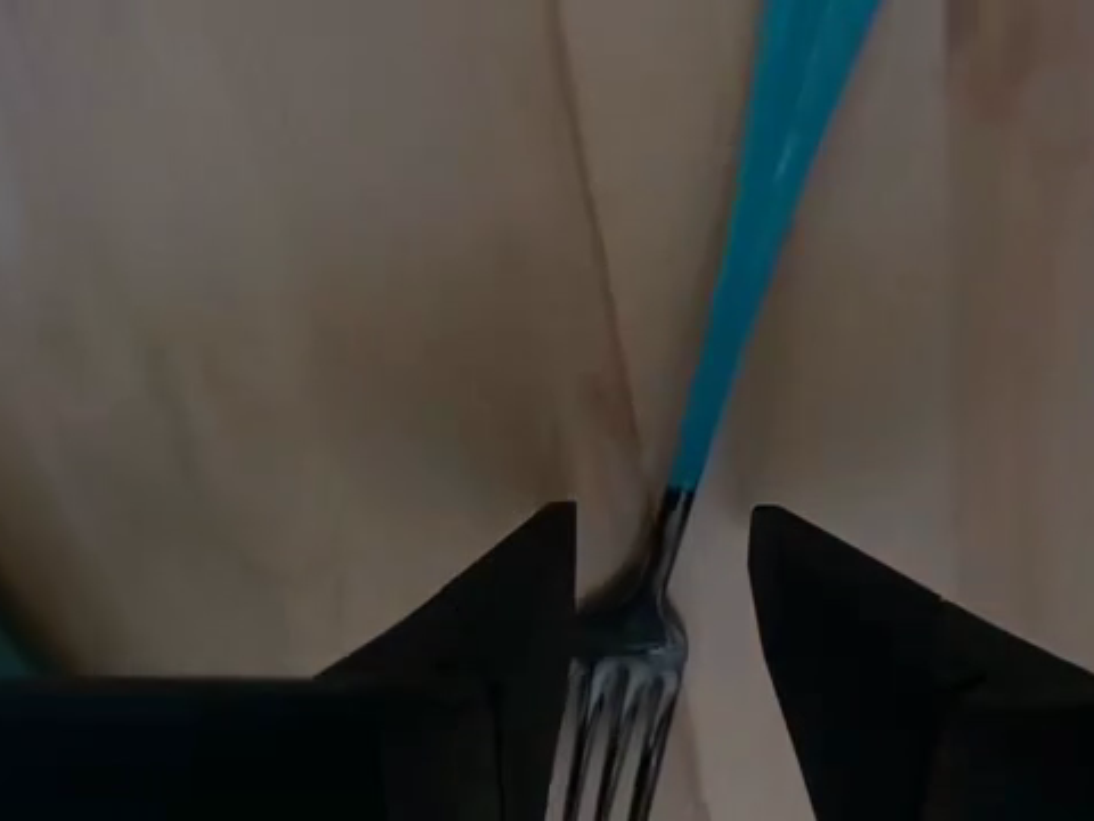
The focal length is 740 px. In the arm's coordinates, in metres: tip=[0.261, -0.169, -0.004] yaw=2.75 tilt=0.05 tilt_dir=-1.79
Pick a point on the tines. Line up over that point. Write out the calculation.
Tines: pixel (605, 708)
Where the gripper would land: (674, 531)
Error right in the picture ≈ -0.011 m
Error up in the picture ≈ -0.034 m
Picture right, in the arm's axes = (cos(yaw), sin(yaw)) = (cos(2.75), sin(2.75)) = (-0.924, 0.382)
Picture up, in the arm's axes = (-sin(yaw), cos(yaw)) = (-0.382, -0.924)
Move = error right · picture right + error up · picture up = -0.011 · (-0.924, 0.382) + (-0.034) · (-0.382, -0.924) = (0.023, 0.027) m
Goal = tip + move = (0.261, -0.169) + (0.023, 0.027) = (0.284, -0.142) m
Distance to move = √(0.023² + 0.027²) = 0.035 m
Lined up to begin with (within 0.02 m)? 0.035 ≥ 0.02, so no
